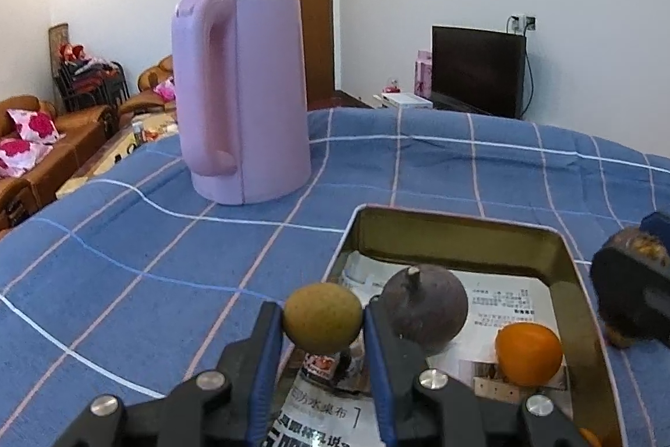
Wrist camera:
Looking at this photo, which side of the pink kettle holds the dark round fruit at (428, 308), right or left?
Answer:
right
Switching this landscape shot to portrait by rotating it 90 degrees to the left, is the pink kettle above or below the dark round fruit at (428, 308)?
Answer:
below
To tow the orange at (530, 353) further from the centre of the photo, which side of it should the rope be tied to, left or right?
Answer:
right
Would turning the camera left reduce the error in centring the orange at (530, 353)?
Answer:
no
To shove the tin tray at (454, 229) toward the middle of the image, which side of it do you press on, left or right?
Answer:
right
